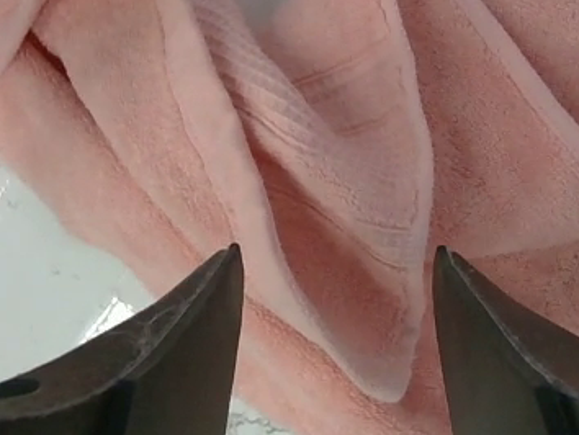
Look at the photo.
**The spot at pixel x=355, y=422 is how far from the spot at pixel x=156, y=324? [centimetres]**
11 cm

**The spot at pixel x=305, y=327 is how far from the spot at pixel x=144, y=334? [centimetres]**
9 cm

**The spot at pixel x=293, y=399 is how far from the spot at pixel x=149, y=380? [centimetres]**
14 cm

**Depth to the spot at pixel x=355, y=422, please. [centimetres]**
20 cm

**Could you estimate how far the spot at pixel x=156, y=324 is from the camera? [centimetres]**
10 cm

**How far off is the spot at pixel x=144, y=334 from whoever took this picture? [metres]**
0.10 m

